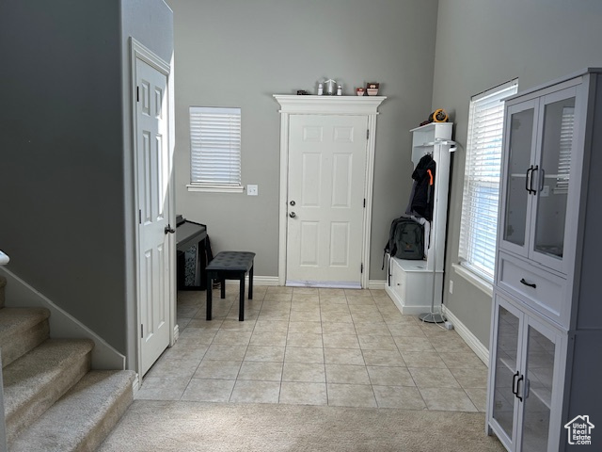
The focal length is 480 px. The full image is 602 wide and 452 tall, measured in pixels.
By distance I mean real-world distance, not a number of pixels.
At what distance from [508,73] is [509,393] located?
7.05ft

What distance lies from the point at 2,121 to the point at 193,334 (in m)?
2.14

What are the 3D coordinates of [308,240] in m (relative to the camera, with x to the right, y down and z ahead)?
(0.08, 0.17, 5.61)

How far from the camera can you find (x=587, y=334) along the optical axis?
5.89 feet

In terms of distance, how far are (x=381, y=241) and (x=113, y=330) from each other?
3.46m

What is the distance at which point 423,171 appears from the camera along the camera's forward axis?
4527 millimetres

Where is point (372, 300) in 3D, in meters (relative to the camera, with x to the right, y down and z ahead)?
(0.76, 0.81, 5.15)

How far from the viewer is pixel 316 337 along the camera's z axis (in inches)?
157

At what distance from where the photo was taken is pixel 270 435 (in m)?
2.48

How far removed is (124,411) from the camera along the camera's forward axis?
2678 mm

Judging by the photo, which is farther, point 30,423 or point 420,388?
point 420,388

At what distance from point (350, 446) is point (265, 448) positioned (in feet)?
1.39

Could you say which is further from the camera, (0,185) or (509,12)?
(509,12)

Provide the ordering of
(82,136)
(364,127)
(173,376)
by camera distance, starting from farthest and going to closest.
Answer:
(364,127), (173,376), (82,136)

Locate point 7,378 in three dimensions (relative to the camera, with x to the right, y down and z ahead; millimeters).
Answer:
(-1400, 724, 2277)

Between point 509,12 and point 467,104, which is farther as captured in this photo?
point 467,104

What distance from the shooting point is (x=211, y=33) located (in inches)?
209

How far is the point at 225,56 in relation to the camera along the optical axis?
210 inches

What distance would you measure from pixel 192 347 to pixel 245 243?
80.8 inches

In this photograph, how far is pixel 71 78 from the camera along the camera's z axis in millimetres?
2639

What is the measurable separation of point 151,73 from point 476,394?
2.93 meters

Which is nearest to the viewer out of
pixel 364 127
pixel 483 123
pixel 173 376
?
pixel 173 376

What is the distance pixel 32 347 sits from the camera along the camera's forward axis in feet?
8.68
